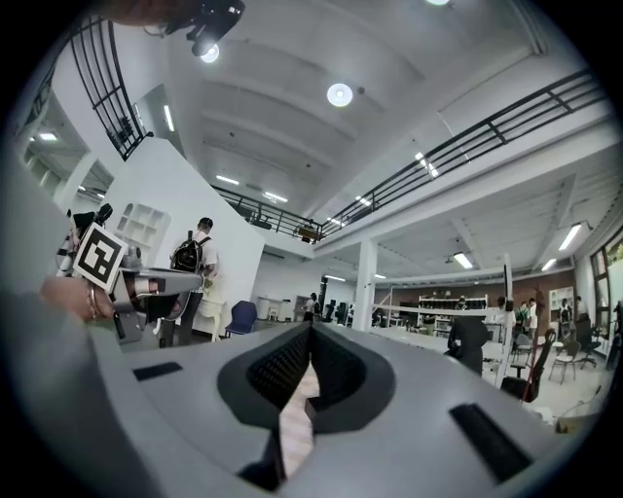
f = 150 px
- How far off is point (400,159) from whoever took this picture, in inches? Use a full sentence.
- Along the camera's viewing axis, point (400,159) is 180.2 inches out.
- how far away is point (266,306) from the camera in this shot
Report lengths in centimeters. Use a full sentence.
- From where the picture was taken, point (266,306) is about 492.4 centimeters away.
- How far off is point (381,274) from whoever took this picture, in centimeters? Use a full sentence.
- Seen from the camera, point (381,274) lies at a depth of 603.7 centimeters.
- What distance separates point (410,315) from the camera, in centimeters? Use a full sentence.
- Measured from the camera, point (410,315) is 660.1 centimeters away.
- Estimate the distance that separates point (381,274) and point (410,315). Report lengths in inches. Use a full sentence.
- The direct distance between point (381,274) and point (410,315) works out to 129.4 inches.
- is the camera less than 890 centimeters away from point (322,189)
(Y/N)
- Y
